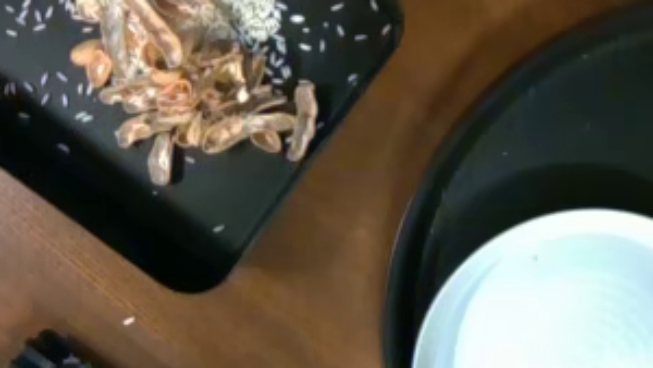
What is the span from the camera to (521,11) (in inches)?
14.30

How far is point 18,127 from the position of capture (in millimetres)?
421

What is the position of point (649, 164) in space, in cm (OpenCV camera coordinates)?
(17.3, -1.0, 35.7)

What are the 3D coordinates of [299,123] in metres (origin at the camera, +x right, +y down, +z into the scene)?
(-0.013, -0.033, 0.387)

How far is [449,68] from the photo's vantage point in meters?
0.374

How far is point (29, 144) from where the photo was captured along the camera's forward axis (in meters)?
0.420

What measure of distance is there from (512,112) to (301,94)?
0.373 feet

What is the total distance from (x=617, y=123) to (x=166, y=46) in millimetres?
240

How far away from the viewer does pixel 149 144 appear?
408 mm

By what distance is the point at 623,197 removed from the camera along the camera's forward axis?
36.3 centimetres

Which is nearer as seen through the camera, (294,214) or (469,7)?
(469,7)

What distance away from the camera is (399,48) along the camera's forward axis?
378mm

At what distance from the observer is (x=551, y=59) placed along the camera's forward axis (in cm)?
35.4

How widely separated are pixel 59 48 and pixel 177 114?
7.7 cm

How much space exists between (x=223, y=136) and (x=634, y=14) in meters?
0.224

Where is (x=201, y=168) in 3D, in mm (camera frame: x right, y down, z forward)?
(-66, -9, 404)

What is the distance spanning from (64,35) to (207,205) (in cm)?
12.0

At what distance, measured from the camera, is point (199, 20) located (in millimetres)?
387

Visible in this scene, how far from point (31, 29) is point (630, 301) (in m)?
0.357

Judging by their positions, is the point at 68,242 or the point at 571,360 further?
the point at 68,242
